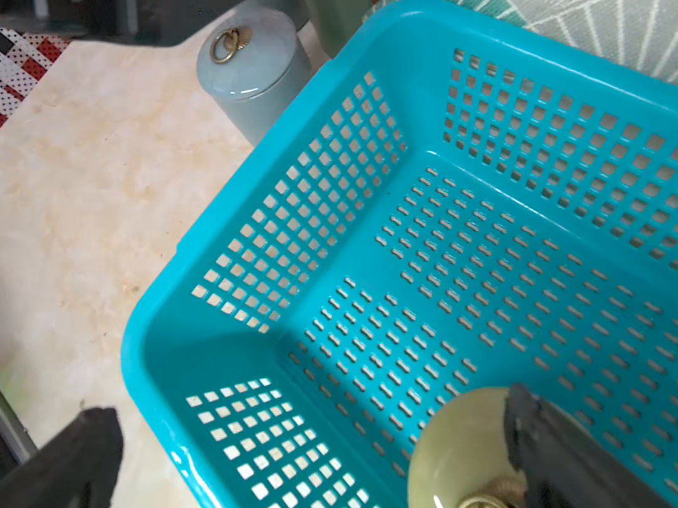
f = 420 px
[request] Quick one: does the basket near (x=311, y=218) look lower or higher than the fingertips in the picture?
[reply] In the picture, the basket near (x=311, y=218) appears higher than the fingertips.
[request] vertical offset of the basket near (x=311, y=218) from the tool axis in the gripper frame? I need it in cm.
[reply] Move 4.8 cm down.
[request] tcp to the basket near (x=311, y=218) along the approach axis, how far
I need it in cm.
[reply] About 18.4 cm, forward only.
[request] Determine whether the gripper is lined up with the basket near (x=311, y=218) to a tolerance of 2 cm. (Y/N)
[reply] N
